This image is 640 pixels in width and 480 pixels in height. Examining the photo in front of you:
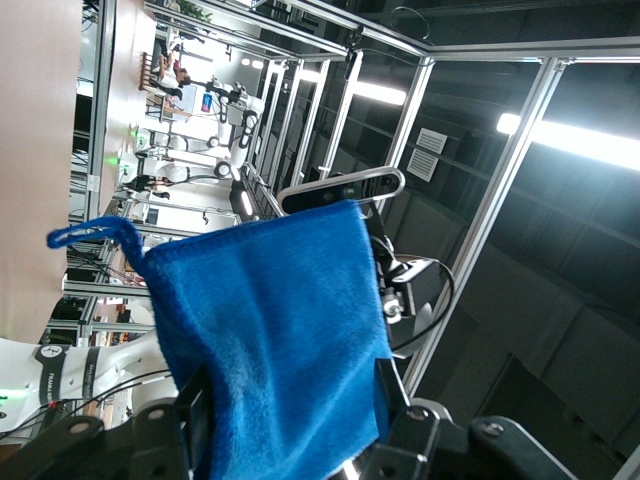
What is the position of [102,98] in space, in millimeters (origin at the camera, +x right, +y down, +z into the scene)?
(-1003, -663, 1747)

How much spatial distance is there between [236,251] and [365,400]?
0.288 feet

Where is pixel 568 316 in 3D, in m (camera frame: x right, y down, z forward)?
(1.396, 0.411, 2.186)

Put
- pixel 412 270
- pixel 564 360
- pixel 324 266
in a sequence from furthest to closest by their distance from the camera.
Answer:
pixel 564 360, pixel 412 270, pixel 324 266

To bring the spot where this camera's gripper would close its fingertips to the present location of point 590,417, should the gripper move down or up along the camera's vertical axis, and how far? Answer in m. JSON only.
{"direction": "down", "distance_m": 0.853}

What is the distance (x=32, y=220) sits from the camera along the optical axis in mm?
967

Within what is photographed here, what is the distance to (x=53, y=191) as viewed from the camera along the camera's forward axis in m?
1.110

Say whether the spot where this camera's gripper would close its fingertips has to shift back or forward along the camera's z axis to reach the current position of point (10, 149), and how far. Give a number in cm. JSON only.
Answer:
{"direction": "forward", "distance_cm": 61.0}

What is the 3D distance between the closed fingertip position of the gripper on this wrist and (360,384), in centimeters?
2.7

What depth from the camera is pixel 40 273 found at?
3.596ft

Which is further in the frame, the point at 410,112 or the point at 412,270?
the point at 410,112

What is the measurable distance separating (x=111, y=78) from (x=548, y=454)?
6.981 feet

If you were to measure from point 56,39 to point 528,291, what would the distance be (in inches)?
102.42

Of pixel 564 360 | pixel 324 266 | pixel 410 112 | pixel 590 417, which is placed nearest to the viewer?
pixel 324 266

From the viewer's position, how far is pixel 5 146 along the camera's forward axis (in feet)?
2.463

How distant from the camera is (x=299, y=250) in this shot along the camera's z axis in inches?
6.20

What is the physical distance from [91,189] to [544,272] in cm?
264.7

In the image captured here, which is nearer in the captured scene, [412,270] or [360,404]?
[360,404]

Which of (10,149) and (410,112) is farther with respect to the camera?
(410,112)

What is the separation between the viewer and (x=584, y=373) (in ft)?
6.799

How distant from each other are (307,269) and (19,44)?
0.926 m

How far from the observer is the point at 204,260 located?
0.138 metres

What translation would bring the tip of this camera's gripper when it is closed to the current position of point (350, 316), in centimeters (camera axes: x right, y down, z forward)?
(2.2, -3.1, 0.2)

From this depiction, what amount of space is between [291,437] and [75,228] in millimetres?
111

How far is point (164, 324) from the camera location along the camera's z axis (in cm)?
13.3

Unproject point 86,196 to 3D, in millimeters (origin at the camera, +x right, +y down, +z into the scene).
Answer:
(-1182, -239, 1922)

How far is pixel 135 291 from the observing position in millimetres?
1575
